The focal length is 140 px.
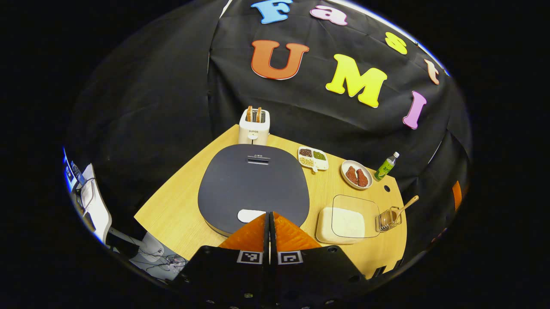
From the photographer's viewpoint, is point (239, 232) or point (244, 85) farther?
point (244, 85)

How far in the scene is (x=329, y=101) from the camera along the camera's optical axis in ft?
2.066

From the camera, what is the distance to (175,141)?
0.675m

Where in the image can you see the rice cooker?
(253, 186)

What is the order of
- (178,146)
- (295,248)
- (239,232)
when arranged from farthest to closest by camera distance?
(178,146) → (239,232) → (295,248)

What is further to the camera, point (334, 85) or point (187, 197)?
point (334, 85)

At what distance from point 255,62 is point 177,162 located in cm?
84.5

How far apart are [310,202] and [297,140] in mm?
478

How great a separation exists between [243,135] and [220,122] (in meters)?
0.473

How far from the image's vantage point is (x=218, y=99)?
0.736 metres

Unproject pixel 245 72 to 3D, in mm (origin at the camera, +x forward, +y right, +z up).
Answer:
(607, -156, 517)

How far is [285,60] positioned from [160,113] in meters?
0.719

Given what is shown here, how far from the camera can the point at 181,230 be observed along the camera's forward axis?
257 mm

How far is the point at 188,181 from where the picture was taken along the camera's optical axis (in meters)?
0.393

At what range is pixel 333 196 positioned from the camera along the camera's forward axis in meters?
0.459

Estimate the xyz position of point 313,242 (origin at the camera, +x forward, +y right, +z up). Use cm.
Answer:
(7.9, 2.9, -7.2)

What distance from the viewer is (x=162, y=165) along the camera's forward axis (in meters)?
0.651

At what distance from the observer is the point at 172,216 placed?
27.9 centimetres
